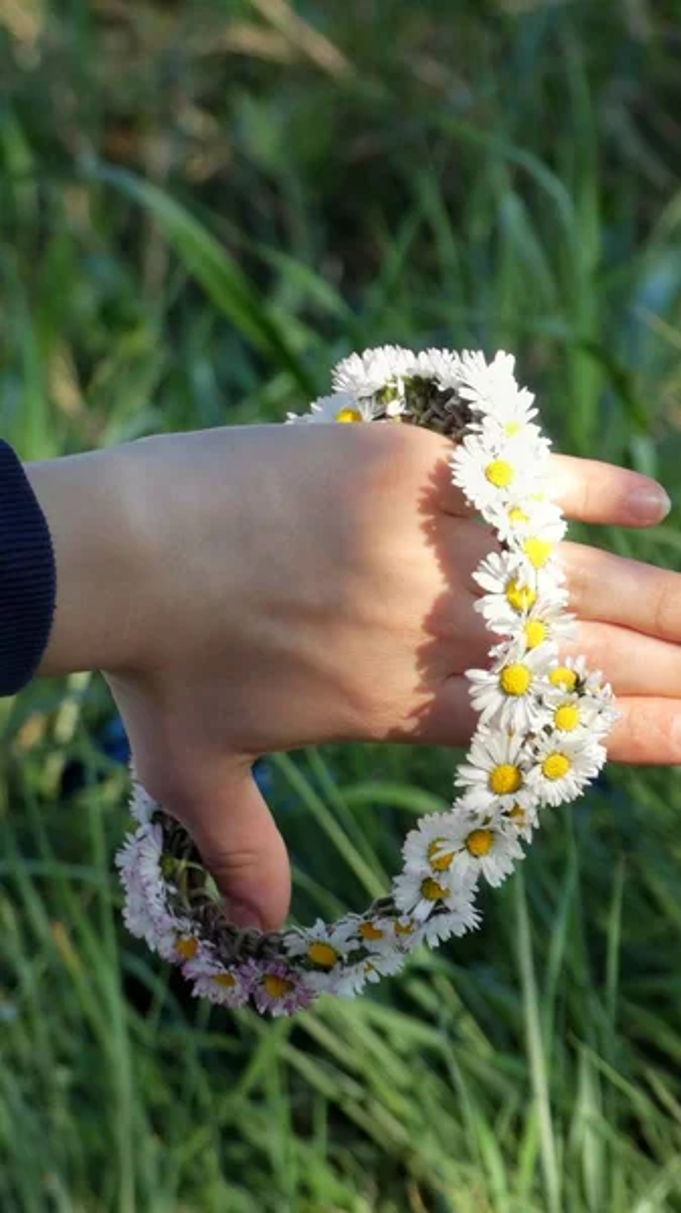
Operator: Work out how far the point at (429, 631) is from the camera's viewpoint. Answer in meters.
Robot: 0.696 meters.
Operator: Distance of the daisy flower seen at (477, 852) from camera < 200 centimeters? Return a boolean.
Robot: True
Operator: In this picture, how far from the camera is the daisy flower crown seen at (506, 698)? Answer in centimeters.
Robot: 67.2 centimeters.
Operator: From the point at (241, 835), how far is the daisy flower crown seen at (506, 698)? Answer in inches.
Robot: 3.4 inches.
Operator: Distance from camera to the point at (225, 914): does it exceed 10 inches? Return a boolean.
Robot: True
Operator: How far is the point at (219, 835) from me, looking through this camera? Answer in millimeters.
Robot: 713 millimeters.
